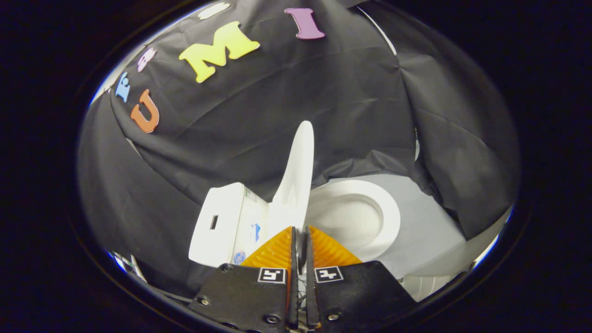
Prompt: distance from camera to the point at x=241, y=106 in m?
Response: 0.737

Prompt: What's the camera's distance to the point at x=220, y=175 in m?
Response: 1.118

Prompt: Tell me how far into the scene the point at x=176, y=190 sits, measured from the camera. In m, please.
Response: 0.932

Prompt: What distance is there between the point at x=176, y=190 and the point at x=241, y=106 in m?
Response: 0.980

Prompt: Find the distance between the point at x=311, y=85 and the point at x=220, y=175. In m, please.
Response: 1.023

Prompt: Can you tell if the point at x=267, y=172 is closer to the camera than the point at x=315, y=76?
Response: no

